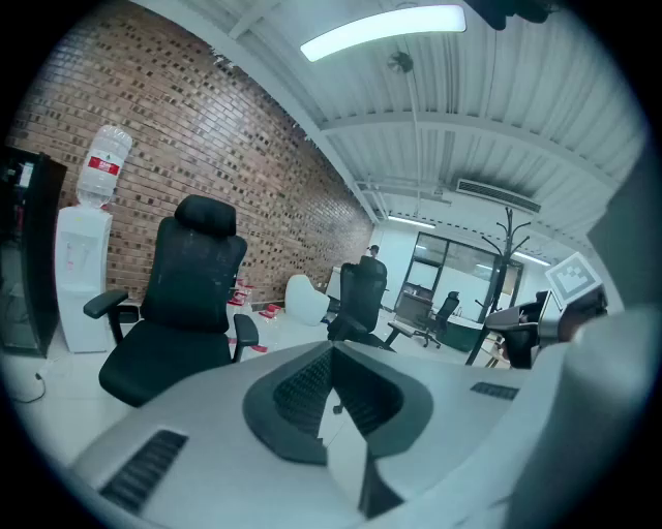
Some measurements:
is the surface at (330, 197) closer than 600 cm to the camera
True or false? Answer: True.
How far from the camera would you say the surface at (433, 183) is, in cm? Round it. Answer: Approx. 400 cm.
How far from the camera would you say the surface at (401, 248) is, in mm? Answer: Approx. 7985 mm.
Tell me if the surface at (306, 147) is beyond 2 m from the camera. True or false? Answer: True.
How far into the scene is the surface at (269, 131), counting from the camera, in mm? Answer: Approx. 2153 mm.
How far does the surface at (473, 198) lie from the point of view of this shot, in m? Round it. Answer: Approx. 3.19 m.
